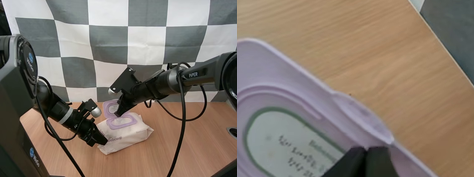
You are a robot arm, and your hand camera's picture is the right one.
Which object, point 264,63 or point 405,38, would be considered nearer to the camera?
point 264,63

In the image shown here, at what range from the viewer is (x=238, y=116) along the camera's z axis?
14.4cm

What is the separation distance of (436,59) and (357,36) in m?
0.075

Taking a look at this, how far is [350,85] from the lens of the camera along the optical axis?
0.877 feet

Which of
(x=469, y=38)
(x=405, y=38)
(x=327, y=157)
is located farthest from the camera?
(x=405, y=38)

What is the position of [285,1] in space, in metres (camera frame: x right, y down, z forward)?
(-0.061, -0.077, 0.292)

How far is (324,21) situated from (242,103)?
162 mm

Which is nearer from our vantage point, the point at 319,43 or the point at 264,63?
the point at 264,63

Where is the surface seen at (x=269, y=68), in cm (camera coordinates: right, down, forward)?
(-3.5, -0.9, 14.0)

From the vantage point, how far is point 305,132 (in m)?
0.139

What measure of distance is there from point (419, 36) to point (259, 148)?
20.3 cm

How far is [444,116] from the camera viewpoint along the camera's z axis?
10.64 inches

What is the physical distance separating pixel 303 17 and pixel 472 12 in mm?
146

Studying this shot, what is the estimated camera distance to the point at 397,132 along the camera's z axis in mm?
257

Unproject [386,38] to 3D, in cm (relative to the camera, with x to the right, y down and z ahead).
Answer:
(2.9, -4.6, 29.4)

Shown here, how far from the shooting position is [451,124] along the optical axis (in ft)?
0.880

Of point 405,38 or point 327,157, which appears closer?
point 327,157

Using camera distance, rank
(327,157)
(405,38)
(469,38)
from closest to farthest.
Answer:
(327,157) → (469,38) → (405,38)

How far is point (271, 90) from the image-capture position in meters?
0.141

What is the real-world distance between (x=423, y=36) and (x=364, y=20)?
0.189 ft

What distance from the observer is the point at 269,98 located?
0.464 feet

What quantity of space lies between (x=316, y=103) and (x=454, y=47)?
19.8 centimetres

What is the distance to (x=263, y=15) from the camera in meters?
0.282
